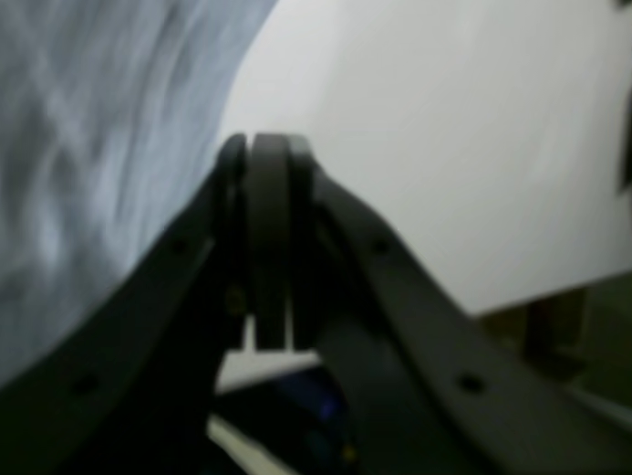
How far does point column 60, row 42 lie from the point of view of this shot? Tell me briefly.

Depth: 125 mm.

How far does point column 543, row 114 lie from the point of view of this shot? Tell me briefly.

Depth: 349 mm.

How far does point column 52, row 293 lie from the point of view of this shot? Tell me briefly.

Depth: 138 mm.

How far does point column 104, row 62 lie from the point of view of this shot? Tell me briefly.

Depth: 134 mm.

How far does point column 458, row 181 lie from the point of view of this shot? Tell me briefly.

Depth: 289 mm.

How far does point column 439, row 248 lie from the point of view of this shot? Tell me briefly.

Depth: 287 mm.

Checking: how far is point column 264, row 75 from my camera right now? Tell me briefly.

The camera is 176 mm from point column 264, row 75.

